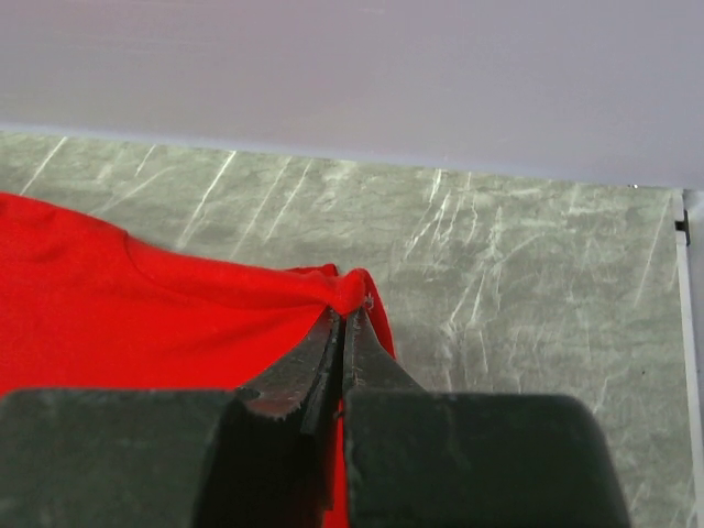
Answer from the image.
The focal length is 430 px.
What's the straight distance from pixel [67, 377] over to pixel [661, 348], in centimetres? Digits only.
38.3
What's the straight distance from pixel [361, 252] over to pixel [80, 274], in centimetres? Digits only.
19.8
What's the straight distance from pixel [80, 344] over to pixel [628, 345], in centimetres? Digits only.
35.8
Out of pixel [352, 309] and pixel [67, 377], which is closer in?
pixel [352, 309]
